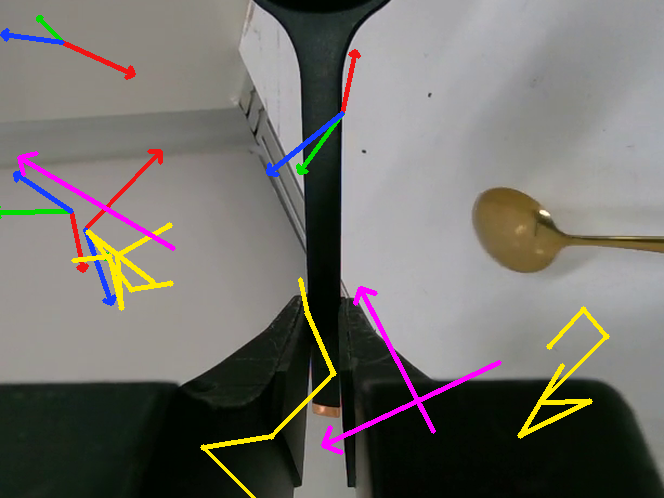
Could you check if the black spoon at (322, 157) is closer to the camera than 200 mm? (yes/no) yes
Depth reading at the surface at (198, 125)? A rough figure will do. 574 mm
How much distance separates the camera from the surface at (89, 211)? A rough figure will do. 492 mm
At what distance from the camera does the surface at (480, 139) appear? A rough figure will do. 236 mm
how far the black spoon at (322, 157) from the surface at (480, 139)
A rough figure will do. 156 mm
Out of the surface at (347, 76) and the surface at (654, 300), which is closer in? the surface at (654, 300)
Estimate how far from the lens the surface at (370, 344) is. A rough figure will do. 96 mm
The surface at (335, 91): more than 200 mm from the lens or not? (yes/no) no
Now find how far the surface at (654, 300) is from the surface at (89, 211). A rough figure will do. 528 mm
